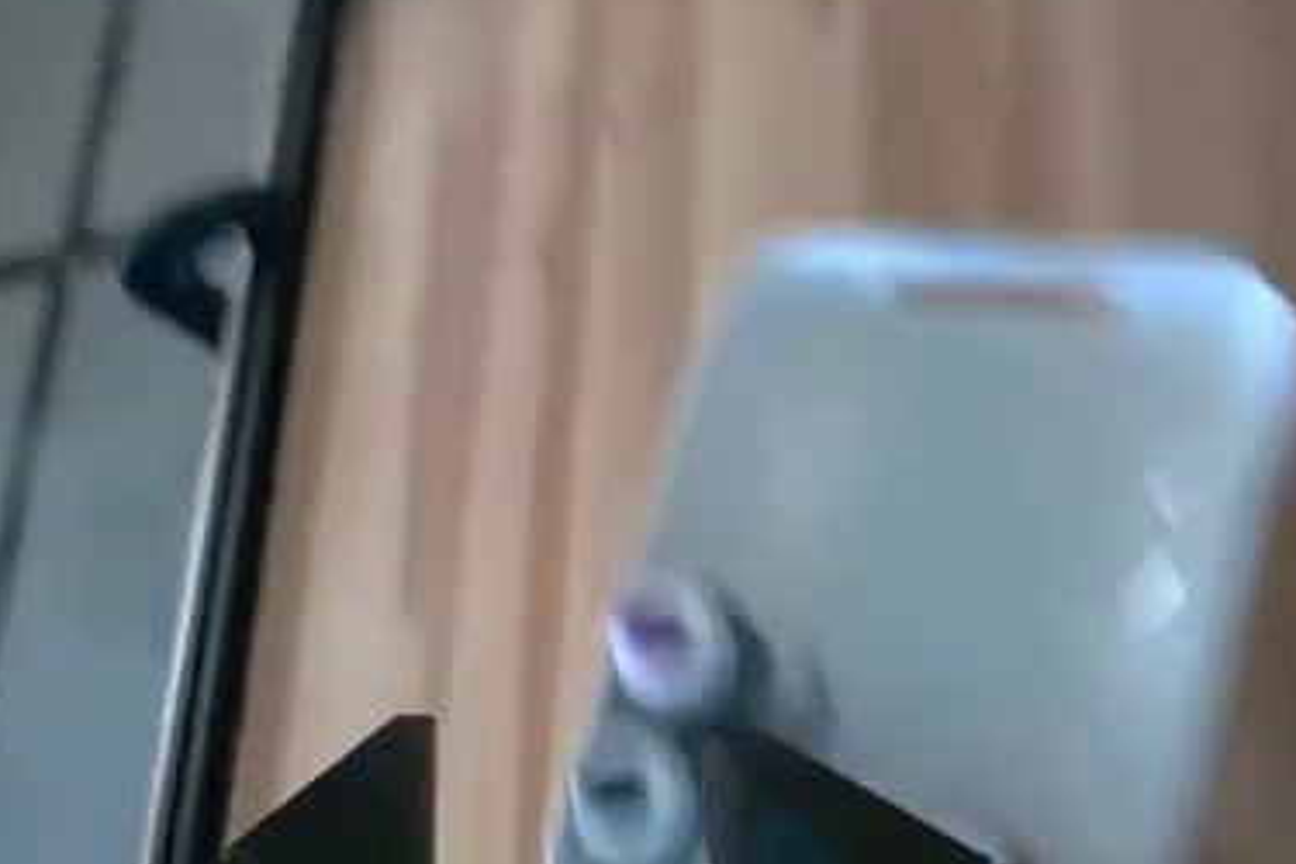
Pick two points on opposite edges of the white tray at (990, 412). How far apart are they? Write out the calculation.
Actual size ≈ 15.9 cm
Edge pixels: (650, 542), (1229, 689)
Apparent size = √((1229 - 650)² + (689 - 542)²) = 597 px
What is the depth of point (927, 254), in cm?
28.5
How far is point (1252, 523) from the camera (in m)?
0.300
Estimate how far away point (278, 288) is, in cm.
50.4
